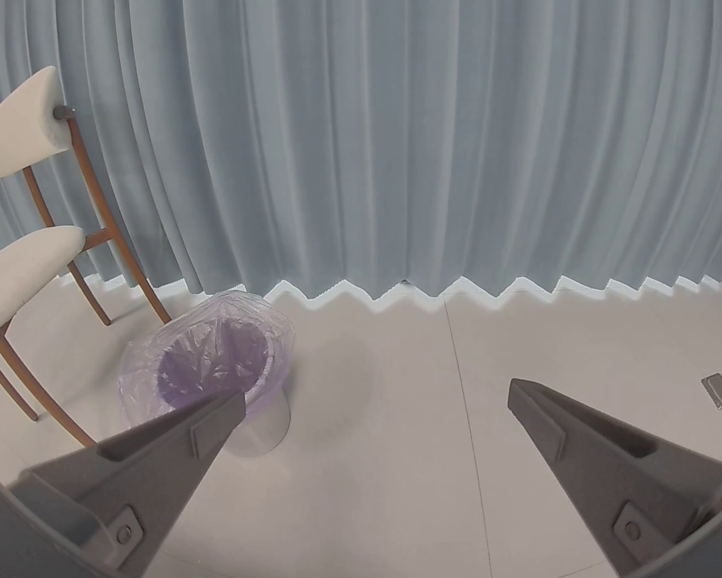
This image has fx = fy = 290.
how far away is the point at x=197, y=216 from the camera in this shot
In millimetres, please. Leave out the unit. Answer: 769
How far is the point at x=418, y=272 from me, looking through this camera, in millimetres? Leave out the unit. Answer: 861
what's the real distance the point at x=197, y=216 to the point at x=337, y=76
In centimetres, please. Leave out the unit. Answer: 55.8
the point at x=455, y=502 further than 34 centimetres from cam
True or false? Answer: True.
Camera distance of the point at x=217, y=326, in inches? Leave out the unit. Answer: 21.4
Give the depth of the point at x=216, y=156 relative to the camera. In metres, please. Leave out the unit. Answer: 0.618
